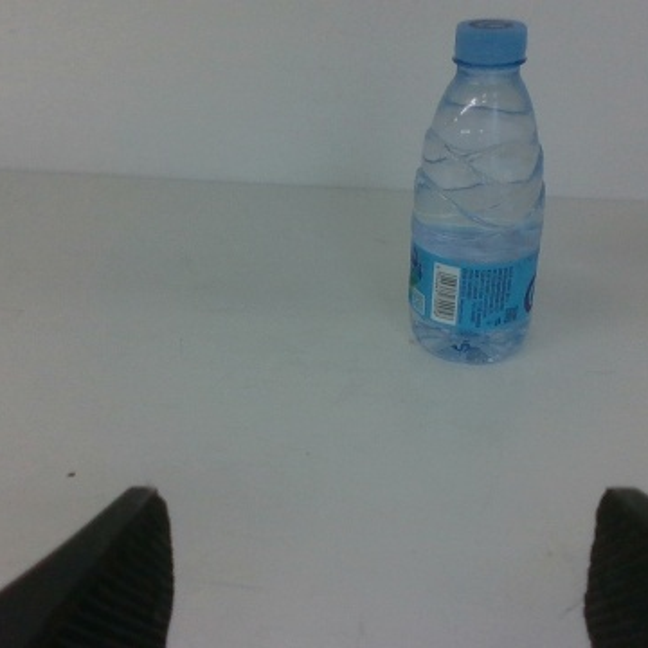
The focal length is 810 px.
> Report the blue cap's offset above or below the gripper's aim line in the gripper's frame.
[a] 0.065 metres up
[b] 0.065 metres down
[a]
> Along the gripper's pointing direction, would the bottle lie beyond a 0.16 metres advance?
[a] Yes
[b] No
[a]
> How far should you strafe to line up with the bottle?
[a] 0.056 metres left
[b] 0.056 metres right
[b]
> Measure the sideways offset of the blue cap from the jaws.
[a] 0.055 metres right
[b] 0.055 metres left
[a]
